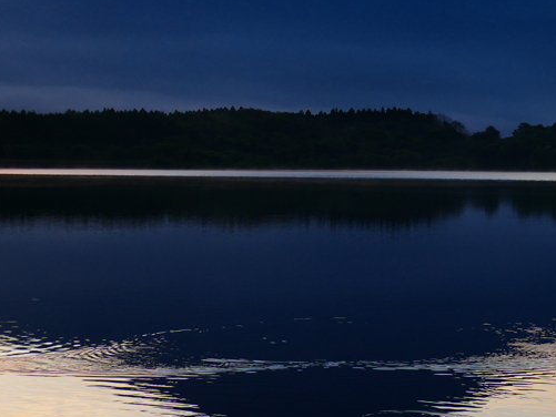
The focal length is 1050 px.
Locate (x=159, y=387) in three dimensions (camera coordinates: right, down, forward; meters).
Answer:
(-2.35, 3.56, 21.20)

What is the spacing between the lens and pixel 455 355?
24254mm

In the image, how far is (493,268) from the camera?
4150 centimetres

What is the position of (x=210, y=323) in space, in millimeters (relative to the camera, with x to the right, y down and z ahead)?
(-1799, 3063, 28321)

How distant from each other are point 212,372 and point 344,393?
319 cm

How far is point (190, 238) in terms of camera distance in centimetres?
5296

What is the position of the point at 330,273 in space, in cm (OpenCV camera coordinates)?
(197, 244, 3960)

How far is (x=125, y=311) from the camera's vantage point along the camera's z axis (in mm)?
30492

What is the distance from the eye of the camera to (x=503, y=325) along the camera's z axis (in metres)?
28.2

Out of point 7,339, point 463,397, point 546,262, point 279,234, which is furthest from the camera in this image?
point 279,234

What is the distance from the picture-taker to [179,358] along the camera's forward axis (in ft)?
78.2

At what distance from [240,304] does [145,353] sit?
7.54m

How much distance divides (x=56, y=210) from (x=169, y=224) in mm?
14664

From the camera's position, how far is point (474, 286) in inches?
1426

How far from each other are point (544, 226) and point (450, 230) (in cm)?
659

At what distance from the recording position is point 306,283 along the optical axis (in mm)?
36555

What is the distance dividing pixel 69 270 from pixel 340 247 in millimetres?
13731

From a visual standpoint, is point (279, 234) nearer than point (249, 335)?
No

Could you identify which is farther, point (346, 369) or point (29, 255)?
point (29, 255)

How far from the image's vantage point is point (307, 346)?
25.2m

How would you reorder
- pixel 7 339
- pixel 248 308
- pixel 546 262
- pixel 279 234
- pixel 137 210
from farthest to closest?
1. pixel 137 210
2. pixel 279 234
3. pixel 546 262
4. pixel 248 308
5. pixel 7 339

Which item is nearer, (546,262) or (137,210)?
(546,262)

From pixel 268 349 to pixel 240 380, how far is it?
3.07m
